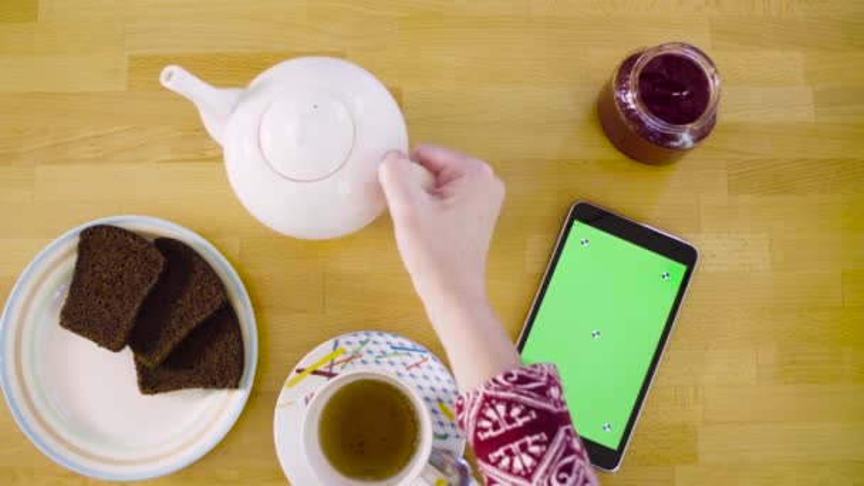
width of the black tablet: 5 in
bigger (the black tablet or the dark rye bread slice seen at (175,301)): The black tablet
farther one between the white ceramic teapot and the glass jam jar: The glass jam jar
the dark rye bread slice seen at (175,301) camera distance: 29 in
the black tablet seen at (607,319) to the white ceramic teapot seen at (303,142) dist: 13 in
